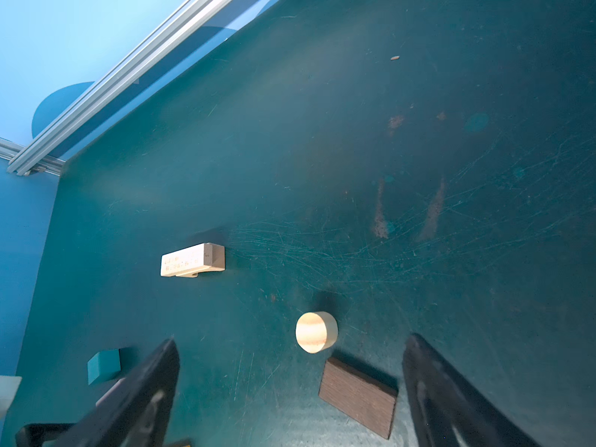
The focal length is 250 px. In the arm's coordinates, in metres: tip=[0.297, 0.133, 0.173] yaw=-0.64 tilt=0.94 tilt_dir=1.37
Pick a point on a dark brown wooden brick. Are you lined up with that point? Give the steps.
Dark brown wooden brick: pixel (350, 389)
Going straight down, the gripper lands at: (372, 324)
Gap right in the image ≈ -0.020 m
Gap up in the image ≈ -0.046 m
Image right, in the arm's axes = (cos(yaw), sin(yaw)) = (cos(-0.64), sin(-0.64)) = (0.802, -0.597)
Image up, in the arm's axes = (-sin(yaw), cos(yaw)) = (0.597, 0.802)
Move = gap right × image right + gap up × image up = -0.020 × (0.802, -0.597) + (-0.046) × (0.597, 0.802) = (-0.044, -0.025) m
Target = tip + move = (0.297, 0.133) + (-0.044, -0.025) = (0.253, 0.108) m
Length of the move = √((-0.044)² + (-0.025)²) = 0.051 m
Lined up (within 0.02 m)? 0.051 ≥ 0.02, so no
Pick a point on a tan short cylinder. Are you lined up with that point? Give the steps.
Tan short cylinder: pixel (317, 330)
Going straight down, the gripper lands at: (372, 324)
Gap right in the image ≈ -0.041 m
Gap up in the image ≈ -0.004 m
Image right, in the arm's axes = (cos(yaw), sin(yaw)) = (cos(-0.64), sin(-0.64)) = (0.802, -0.597)
Image up, in the arm's axes = (-sin(yaw), cos(yaw)) = (0.597, 0.802)
Move = gap right × image right + gap up × image up = -0.041 × (0.802, -0.597) + (-0.004) × (0.597, 0.802) = (-0.035, 0.021) m
Target = tip + move = (0.297, 0.133) + (-0.035, 0.021) = (0.262, 0.154) m
Length of the move = √((-0.035)² + 0.021²) = 0.041 m
Lined up (within 0.02 m)? 0.041 ≥ 0.02, so no
